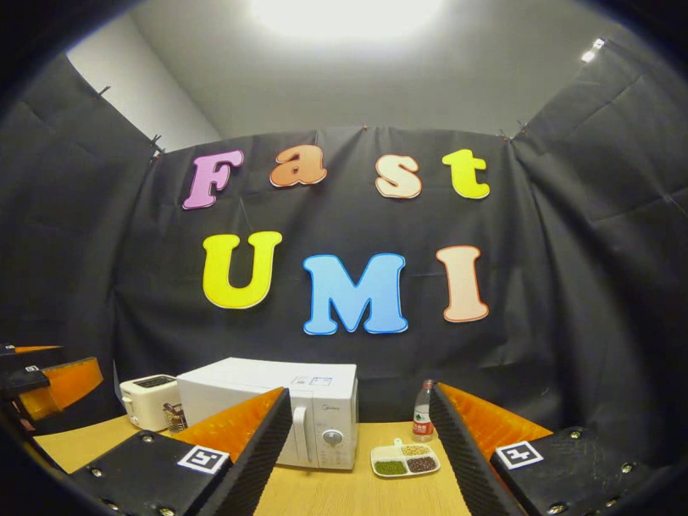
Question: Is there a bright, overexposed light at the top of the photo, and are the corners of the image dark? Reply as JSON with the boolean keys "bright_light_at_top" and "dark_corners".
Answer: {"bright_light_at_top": true, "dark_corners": true}

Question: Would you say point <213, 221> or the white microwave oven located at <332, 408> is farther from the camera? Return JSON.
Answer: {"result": "point <213, 221>"}

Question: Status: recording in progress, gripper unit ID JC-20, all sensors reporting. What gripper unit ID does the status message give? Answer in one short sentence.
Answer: The gripper unit ID is JC-20.

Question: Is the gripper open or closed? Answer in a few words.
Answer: It is open.

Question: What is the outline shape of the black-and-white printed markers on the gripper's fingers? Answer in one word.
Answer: Square

